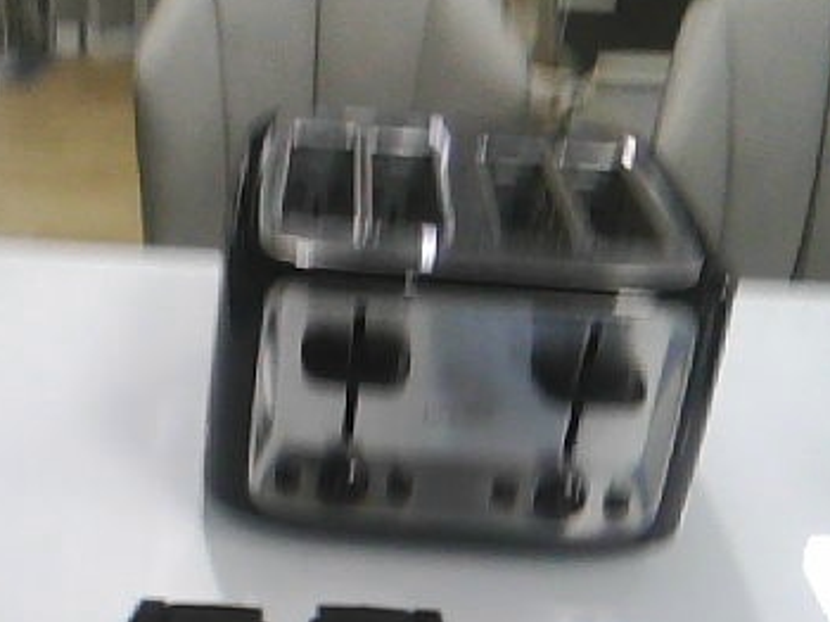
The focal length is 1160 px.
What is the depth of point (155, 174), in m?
1.381
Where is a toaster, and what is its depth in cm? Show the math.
Location: (470, 328)
Edges: (219, 308), (718, 349)
Apparent span = √((718 - 219)² + (349 - 308)²) = 501 px
Physical span ≈ 24.6 cm
Depth = focal length × physical span / apparent span = 1160 × 24.6 / 501 = 57.0 cm
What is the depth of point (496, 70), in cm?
143.4
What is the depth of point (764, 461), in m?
0.748
